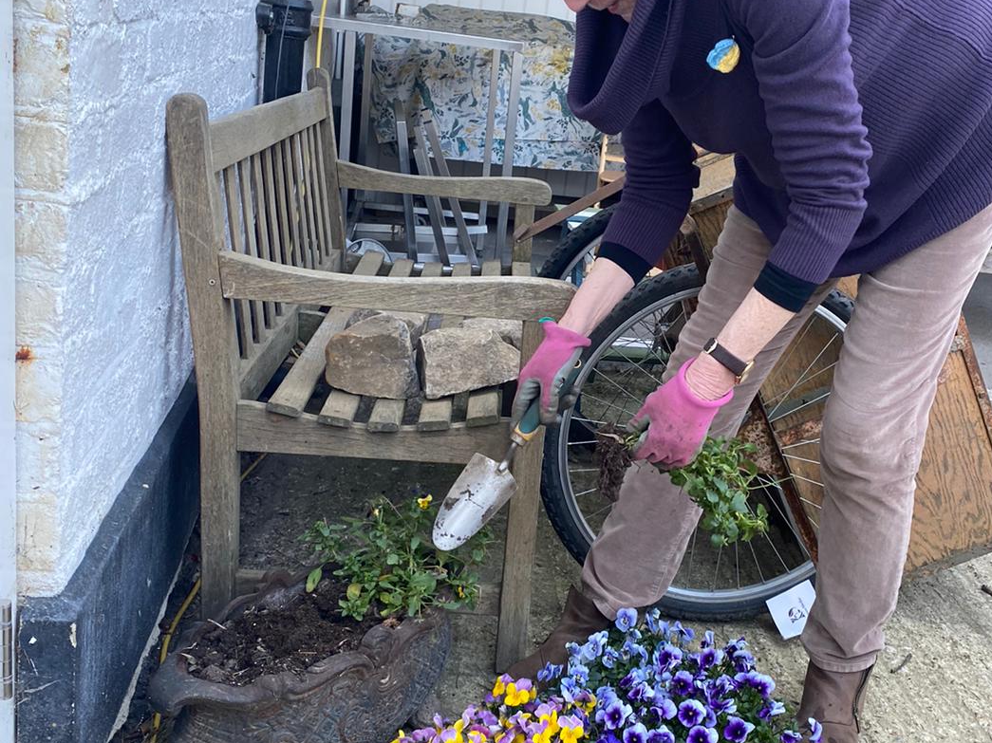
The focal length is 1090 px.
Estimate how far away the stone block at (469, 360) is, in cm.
228.1
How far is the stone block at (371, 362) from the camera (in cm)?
227.5
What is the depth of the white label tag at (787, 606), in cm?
261.9
